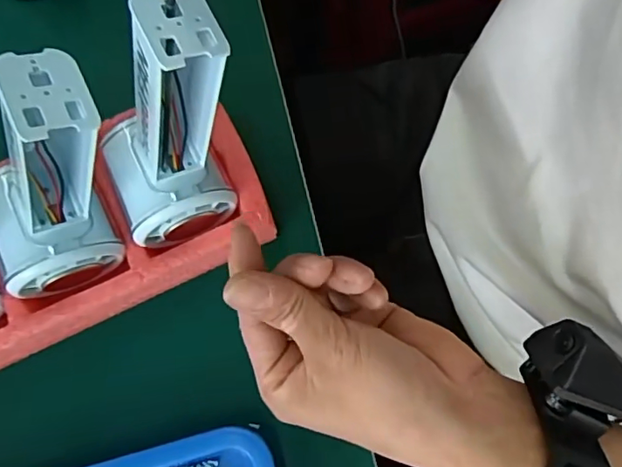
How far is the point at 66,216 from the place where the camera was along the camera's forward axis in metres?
0.265

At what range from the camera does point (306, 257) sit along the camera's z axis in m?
0.248

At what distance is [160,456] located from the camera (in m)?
0.283

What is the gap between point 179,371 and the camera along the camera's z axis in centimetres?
34.2

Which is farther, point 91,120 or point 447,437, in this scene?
point 447,437

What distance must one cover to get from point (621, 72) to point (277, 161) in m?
0.198

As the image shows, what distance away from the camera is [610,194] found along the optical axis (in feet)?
0.774

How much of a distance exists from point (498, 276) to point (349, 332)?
0.140 m

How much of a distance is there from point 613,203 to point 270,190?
19.4cm

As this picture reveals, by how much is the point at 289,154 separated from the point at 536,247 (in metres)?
0.162

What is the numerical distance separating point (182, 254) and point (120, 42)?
23.1 centimetres

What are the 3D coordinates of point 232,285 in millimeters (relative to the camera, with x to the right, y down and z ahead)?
(-33, 22, 228)

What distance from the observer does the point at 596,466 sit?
0.238 meters

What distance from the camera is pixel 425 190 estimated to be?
388mm

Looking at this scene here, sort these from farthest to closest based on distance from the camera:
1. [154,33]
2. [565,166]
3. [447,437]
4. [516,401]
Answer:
[565,166]
[516,401]
[447,437]
[154,33]

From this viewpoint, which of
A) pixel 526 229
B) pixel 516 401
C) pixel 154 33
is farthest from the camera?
pixel 526 229

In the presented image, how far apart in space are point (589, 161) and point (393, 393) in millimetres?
144

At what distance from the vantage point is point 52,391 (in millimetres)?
331

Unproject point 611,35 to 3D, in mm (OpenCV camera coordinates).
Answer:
(126, -83, 220)

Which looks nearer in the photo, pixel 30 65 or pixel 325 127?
pixel 30 65

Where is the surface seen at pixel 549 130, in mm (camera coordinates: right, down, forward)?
(131, -56, 289)

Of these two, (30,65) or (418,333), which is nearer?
(30,65)

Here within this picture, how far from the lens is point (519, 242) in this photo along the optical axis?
32.6 cm
